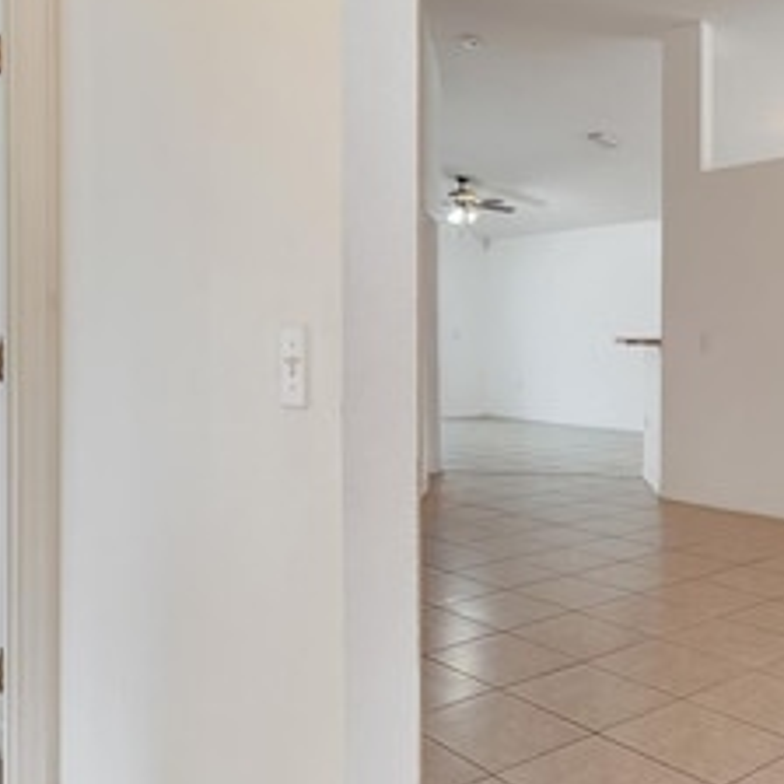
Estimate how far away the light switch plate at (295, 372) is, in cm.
132.9
